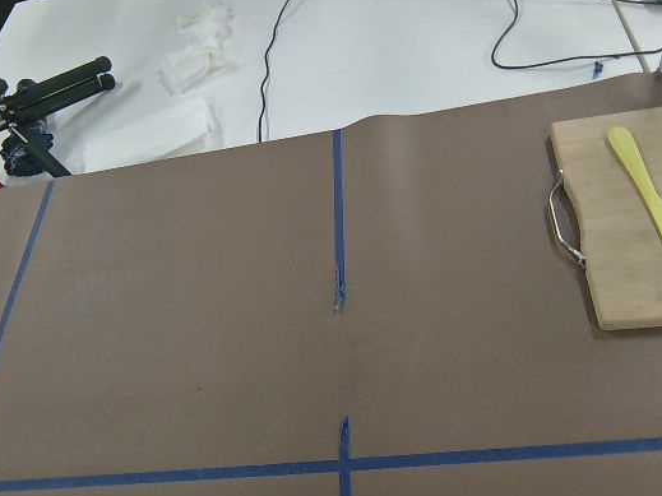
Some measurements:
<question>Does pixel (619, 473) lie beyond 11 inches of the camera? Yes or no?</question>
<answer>yes</answer>
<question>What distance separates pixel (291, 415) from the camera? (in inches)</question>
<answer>21.3 inches</answer>
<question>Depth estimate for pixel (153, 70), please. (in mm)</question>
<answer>1066 millimeters</answer>
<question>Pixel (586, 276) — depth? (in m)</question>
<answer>0.535 meters</answer>
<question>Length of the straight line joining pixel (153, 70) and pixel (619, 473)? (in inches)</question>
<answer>37.5 inches</answer>
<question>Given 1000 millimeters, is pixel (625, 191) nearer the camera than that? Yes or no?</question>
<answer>yes</answer>
